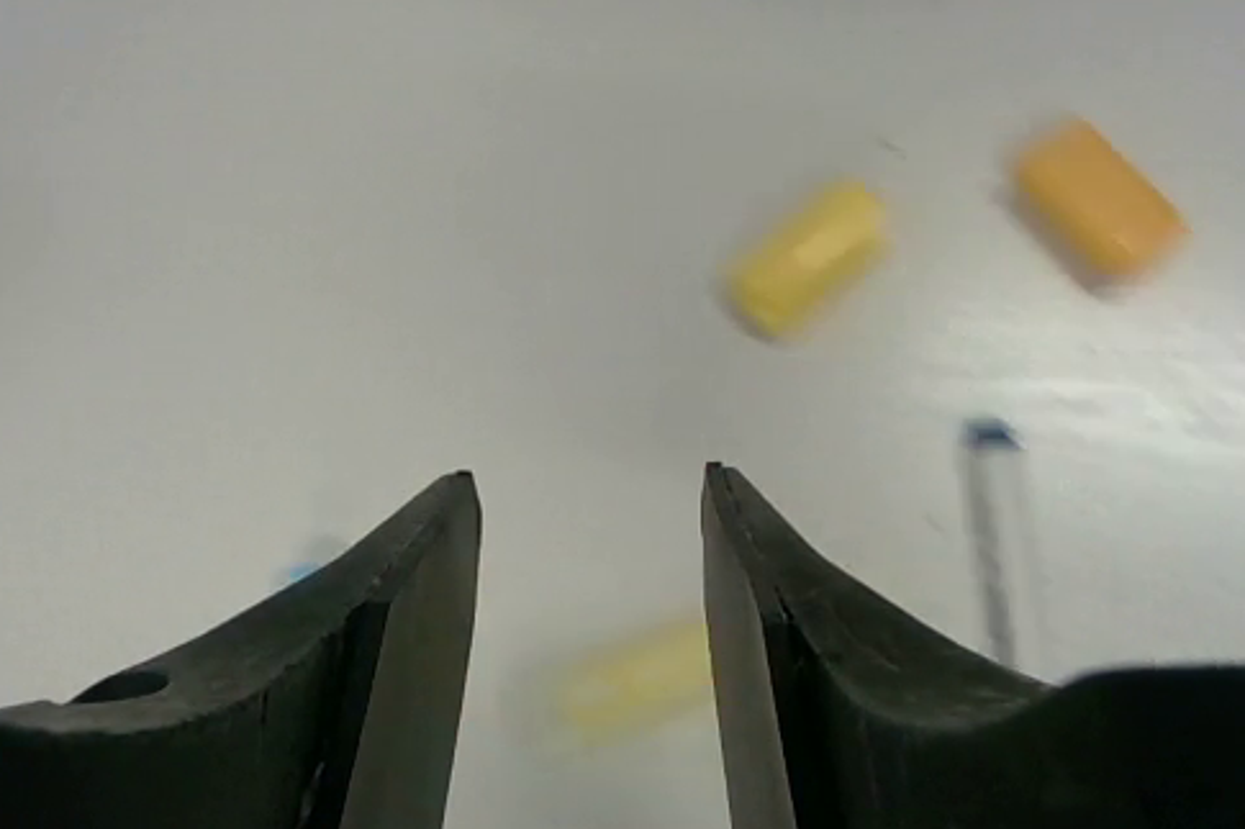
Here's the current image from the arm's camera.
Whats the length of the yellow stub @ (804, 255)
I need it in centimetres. 5 centimetres
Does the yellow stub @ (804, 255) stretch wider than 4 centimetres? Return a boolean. False
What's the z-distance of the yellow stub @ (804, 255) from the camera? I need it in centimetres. 27 centimetres
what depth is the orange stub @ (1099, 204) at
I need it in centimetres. 25 centimetres
